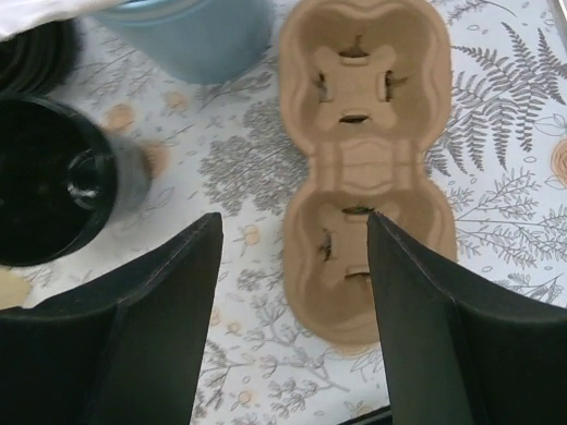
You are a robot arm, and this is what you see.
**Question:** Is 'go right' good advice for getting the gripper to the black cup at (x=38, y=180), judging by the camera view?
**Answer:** no

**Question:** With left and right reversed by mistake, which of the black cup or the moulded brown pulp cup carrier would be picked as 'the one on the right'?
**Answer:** the black cup

